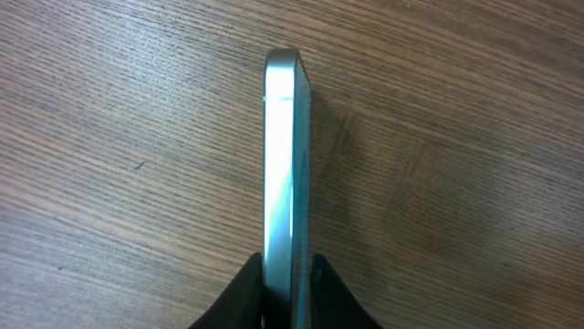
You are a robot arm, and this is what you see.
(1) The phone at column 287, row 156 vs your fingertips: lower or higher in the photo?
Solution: higher
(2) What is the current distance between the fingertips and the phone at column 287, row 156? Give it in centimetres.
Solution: 4.3 cm
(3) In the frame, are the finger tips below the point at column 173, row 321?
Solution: no
